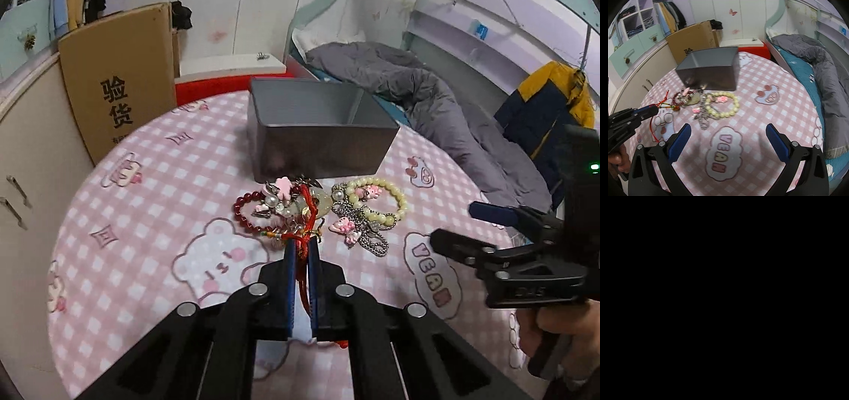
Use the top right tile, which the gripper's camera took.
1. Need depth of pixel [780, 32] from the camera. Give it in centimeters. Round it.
The camera is 102 cm from pixel [780, 32].
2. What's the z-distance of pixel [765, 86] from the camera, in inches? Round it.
8 in or so.
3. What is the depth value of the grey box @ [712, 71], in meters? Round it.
Approximately 0.17 m.
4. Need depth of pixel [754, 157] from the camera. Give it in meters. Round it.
It's roughly 0.12 m from the lens.
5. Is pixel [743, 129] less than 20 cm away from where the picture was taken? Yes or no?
Yes.
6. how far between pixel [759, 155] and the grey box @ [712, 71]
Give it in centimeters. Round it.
Roughly 17 cm.
